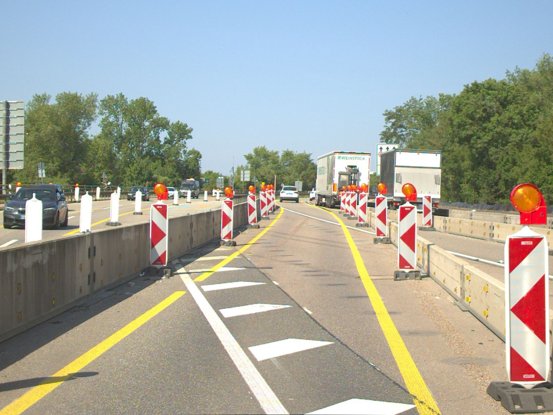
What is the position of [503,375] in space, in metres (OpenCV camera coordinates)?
(1.90, 1.40, 9.95)

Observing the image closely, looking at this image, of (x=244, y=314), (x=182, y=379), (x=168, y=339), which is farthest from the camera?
(x=244, y=314)

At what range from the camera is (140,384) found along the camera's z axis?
30.2 feet

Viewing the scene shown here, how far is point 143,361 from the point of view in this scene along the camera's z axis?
1045cm

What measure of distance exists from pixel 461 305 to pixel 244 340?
445cm

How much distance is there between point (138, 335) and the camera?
479 inches

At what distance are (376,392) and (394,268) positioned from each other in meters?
13.2

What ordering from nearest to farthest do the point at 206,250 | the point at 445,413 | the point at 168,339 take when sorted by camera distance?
the point at 445,413 < the point at 168,339 < the point at 206,250

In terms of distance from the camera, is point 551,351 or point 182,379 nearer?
point 551,351

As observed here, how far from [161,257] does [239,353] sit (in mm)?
9145

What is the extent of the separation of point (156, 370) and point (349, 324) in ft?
13.0

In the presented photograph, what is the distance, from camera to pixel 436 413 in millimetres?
8273

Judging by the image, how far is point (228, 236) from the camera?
33602 millimetres

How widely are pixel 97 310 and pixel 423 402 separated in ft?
21.8

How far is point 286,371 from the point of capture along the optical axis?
10.0m

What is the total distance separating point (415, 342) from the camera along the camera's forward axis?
11914 millimetres

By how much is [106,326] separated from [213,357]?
2438 millimetres

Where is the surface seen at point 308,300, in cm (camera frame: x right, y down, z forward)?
(44, 127, 1631)

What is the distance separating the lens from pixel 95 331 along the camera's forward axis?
12353 millimetres

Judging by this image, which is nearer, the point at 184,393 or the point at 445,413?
the point at 445,413

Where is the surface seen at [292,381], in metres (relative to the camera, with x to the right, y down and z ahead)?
(0.13, 1.37, 9.40)

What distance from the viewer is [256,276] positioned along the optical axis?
67.1 feet
